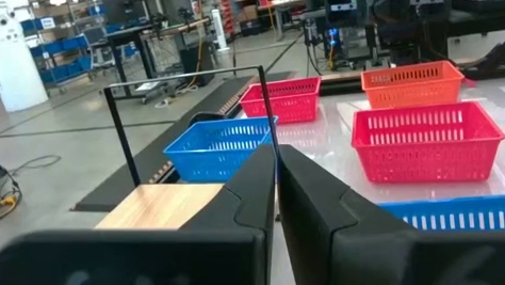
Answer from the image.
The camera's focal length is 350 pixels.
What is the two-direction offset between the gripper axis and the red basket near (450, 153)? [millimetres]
Right: 205 mm / down: 121 mm.
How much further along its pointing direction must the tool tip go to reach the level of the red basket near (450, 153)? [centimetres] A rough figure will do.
Around 22 cm.
